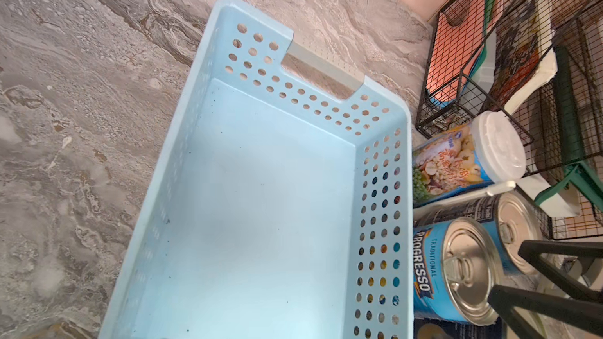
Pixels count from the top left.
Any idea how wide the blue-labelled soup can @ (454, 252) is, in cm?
8.1 centimetres.
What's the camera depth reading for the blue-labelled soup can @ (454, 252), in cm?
22.1 centimetres.
